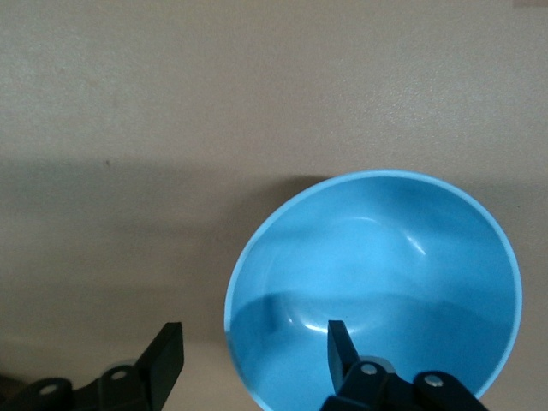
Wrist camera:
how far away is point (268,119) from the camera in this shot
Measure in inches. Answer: 7.3in
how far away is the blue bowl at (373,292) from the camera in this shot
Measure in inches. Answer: 7.8in
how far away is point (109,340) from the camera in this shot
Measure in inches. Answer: 8.1in
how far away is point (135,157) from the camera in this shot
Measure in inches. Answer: 7.3in
